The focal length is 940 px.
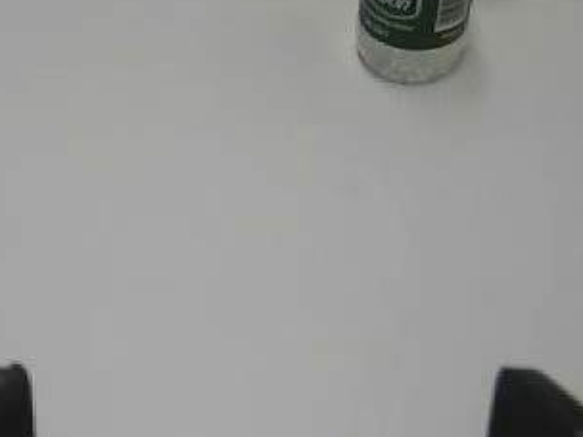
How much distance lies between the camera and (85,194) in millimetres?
451

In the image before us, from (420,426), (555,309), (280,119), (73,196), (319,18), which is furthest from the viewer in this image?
(319,18)

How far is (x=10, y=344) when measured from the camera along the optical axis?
39.6 cm

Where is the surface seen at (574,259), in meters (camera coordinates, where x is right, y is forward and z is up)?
(0.126, 0.433, -0.018)

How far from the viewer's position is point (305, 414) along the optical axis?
0.38 meters

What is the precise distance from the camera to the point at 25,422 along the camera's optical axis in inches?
4.51

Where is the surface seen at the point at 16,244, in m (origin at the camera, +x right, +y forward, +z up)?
(-0.127, 0.431, -0.012)

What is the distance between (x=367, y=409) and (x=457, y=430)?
0.04 m

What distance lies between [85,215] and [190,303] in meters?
0.07

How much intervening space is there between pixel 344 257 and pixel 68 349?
0.423 feet

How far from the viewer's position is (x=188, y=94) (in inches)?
19.61

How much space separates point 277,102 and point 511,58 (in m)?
0.13

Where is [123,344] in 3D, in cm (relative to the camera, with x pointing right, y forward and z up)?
(-7.1, 39.8, -5.3)

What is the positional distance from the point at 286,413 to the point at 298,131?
15.9cm

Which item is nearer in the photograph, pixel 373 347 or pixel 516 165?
pixel 373 347

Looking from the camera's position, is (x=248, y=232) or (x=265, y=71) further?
(x=265, y=71)

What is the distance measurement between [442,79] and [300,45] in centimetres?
8.1

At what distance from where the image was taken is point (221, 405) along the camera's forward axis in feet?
1.25

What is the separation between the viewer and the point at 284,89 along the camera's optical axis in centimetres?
50.3

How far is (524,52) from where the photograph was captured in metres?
0.53

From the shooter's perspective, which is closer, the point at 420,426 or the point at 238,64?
the point at 420,426

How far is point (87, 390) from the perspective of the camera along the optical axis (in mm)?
384

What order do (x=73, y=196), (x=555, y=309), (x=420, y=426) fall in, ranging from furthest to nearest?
1. (x=73, y=196)
2. (x=555, y=309)
3. (x=420, y=426)
